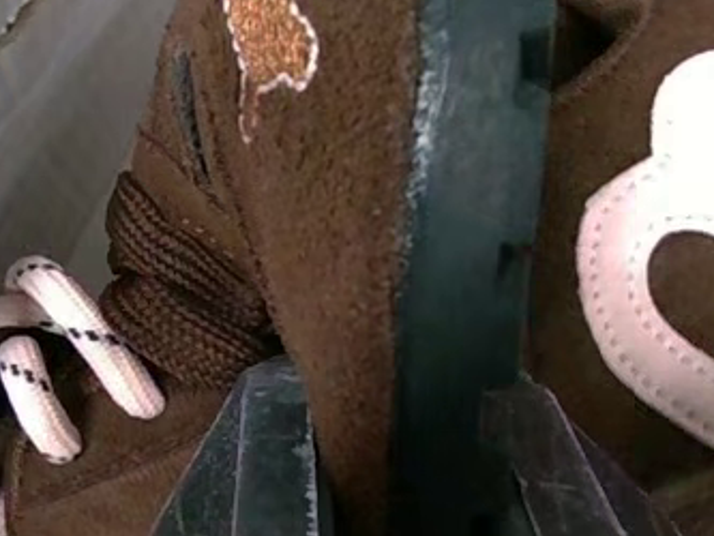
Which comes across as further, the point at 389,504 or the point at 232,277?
the point at 232,277

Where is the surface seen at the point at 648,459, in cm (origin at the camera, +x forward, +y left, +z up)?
(10.7, -3.7, -2.4)

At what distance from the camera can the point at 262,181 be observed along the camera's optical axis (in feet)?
0.243

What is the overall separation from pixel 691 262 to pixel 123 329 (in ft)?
0.245

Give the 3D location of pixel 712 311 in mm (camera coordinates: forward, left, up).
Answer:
(110, -45, -6)

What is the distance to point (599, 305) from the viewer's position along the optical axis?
111mm

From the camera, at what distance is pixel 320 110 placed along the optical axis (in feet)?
0.230

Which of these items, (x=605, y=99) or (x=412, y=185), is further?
(x=605, y=99)

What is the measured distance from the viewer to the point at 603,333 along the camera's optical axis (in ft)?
0.359

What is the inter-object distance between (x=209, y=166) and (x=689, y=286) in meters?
0.063

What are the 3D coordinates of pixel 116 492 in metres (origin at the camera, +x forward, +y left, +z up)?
(0.110, 0.032, -0.030)

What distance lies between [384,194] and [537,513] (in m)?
0.028

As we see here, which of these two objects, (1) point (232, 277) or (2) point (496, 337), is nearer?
(2) point (496, 337)

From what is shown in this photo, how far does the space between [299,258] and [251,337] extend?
0.038 m

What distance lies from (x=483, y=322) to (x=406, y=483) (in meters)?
0.015

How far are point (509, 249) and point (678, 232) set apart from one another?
0.186ft

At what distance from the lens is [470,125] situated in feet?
0.218

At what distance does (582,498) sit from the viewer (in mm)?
70

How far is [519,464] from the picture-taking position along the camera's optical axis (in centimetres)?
7.2

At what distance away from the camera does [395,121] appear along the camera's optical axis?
0.219 feet

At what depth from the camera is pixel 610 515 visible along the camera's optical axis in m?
0.069
